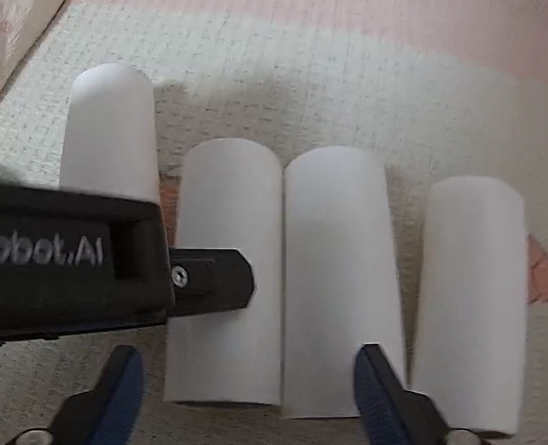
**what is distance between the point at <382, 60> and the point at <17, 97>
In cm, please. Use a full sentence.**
The point at <17, 97> lies at a distance from the point at <382, 60> of about 21.0 centimeters.

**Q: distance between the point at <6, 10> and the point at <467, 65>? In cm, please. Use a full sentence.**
The real-world distance between the point at <6, 10> and the point at <467, 65> is approximately 26.7 centimeters.

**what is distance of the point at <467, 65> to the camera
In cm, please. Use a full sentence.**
The camera is separated from the point at <467, 65> by 22.7 centimeters.

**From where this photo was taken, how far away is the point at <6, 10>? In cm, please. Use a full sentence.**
The distance between the camera and the point at <6, 10> comes out to 20.3 centimeters.

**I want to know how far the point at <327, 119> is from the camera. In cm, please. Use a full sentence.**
The point at <327, 119> sits 20.9 centimeters from the camera.

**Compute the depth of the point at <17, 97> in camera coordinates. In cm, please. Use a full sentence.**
Looking through the camera, the point at <17, 97> is about 22.2 centimeters away.

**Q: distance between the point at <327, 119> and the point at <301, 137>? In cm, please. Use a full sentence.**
distance from the point at <327, 119> to the point at <301, 137> is roughly 1.7 centimeters

